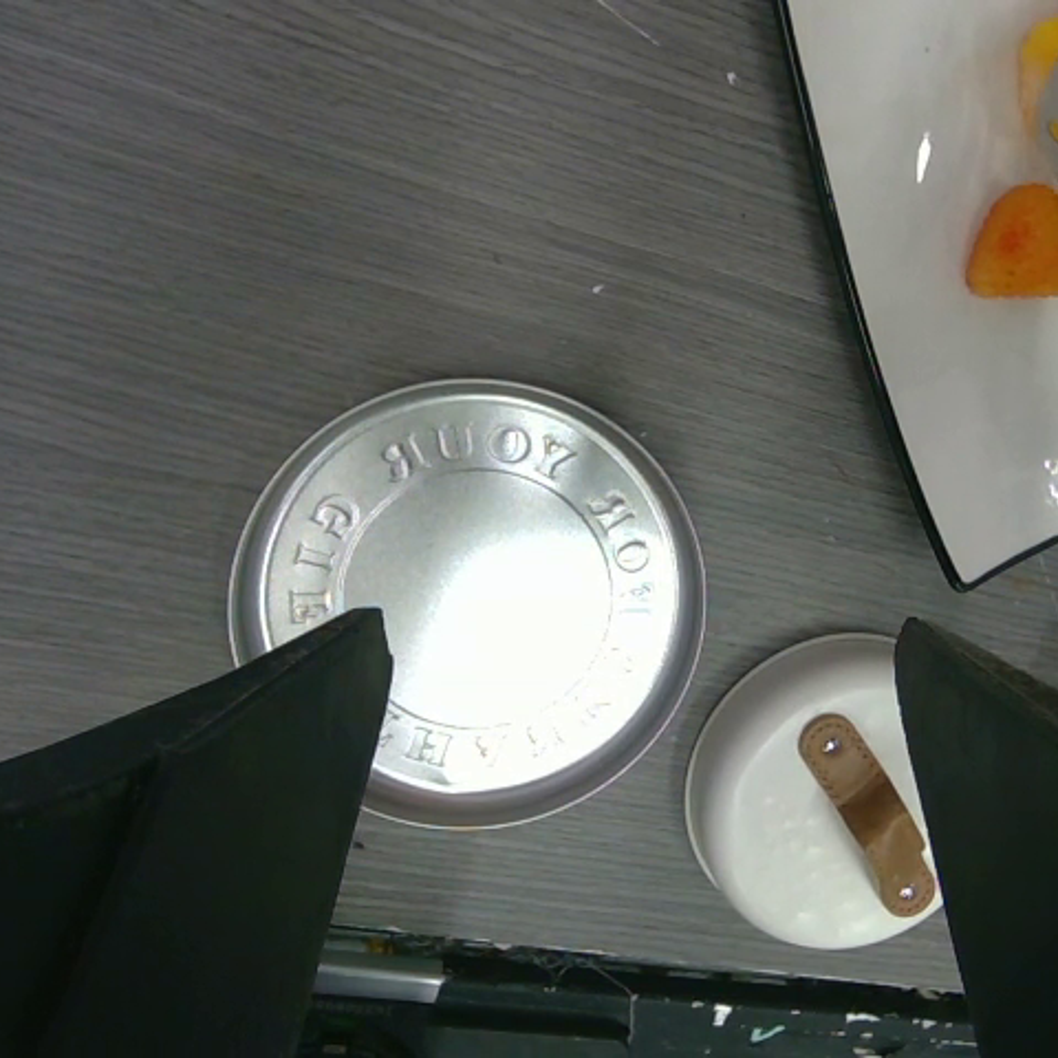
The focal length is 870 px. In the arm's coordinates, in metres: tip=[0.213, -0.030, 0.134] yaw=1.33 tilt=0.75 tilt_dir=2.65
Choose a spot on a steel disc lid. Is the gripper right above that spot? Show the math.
Steel disc lid: pixel (516, 538)
Spot straight below the gripper: (556, 527)
Gap right in the image ≈ -0.013 m
Gap up in the image ≈ -0.003 m
Image right, in the arm's axes = (cos(yaw), sin(yaw)) = (cos(1.33), sin(1.33)) = (0.238, 0.971)
Image up, in the arm's axes = (-sin(yaw), cos(yaw)) = (-0.971, 0.238)
Move = gap right × image right + gap up × image up = -0.013 × (0.238, 0.971) + (-0.003) × (-0.971, 0.238) = (0.000, -0.013) m
Target = tip + move = (0.213, -0.030) + (0.000, -0.013) = (0.213, -0.043) m
Length of the move = √(0.000² + (-0.013)²) = 0.013 m
Lined up (within 0.02 m)? 0.013 < 0.02, so yes
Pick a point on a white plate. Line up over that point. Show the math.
White plate: pixel (772, 843)
Spot straight below the gripper: (556, 527)
Gap right in the image ≈ 0.065 m
Gap up in the image ≈ -0.100 m
Image right, in the arm's axes = (cos(yaw), sin(yaw)) = (cos(1.33), sin(1.33)) = (0.238, 0.971)
Image up, in the arm's axes = (-sin(yaw), cos(yaw)) = (-0.971, 0.238)
Move = gap right × image right + gap up × image up = 0.065 × (0.238, 0.971) + (-0.100) × (-0.971, 0.238) = (0.113, 0.039) m
Target = tip + move = (0.213, -0.030) + (0.113, 0.039) = (0.326, 0.009) m
Length of the move = √(0.113² + 0.039²) = 0.120 m
Lined up to begin with (within 0.02 m)? 0.120 ≥ 0.02, so no
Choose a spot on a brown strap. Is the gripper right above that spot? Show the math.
Brown strap: pixel (865, 799)
Spot straight below the gripper: (556, 527)
Gap right in the image ≈ 0.092 m
Gap up in the image ≈ -0.084 m
Image right, in the arm's axes = (cos(yaw), sin(yaw)) = (cos(1.33), sin(1.33)) = (0.238, 0.971)
Image up, in the arm's axes = (-sin(yaw), cos(yaw)) = (-0.971, 0.238)
Move = gap right × image right + gap up × image up = 0.092 × (0.238, 0.971) + (-0.084) × (-0.971, 0.238) = (0.103, 0.069) m
Target = tip + move = (0.213, -0.030) + (0.103, 0.069) = (0.316, 0.039) m
Length of the move = √(0.103² + 0.069²) = 0.124 m
Lined up (within 0.02 m)? 0.124 ≥ 0.02, so no
